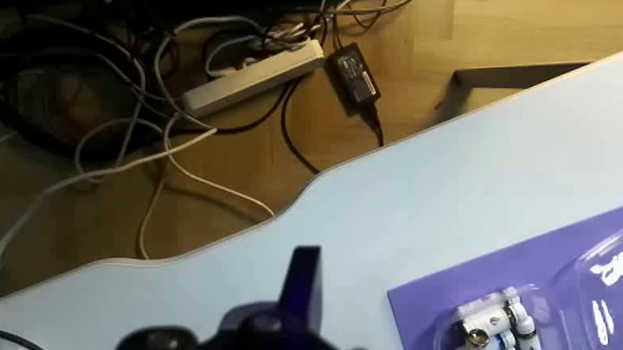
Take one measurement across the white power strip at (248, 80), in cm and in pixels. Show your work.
Actual size ≈ 30.6 cm
Endpoints: (186, 107), (322, 50)
Apparent size = √((322 - 186)² + (107 - 50)²) = 147 px
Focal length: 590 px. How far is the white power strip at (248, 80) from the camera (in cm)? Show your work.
Depth = focal length · actual size / apparent size = 590 · 30.6 / 147 = 122.8 cm
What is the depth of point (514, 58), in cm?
144.5
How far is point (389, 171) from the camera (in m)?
0.66
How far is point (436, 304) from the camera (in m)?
0.70
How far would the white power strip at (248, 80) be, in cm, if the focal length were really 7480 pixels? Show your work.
Depth = focal length · actual size / apparent size = 7480 · 30.6 / 147 = 1557.1 cm
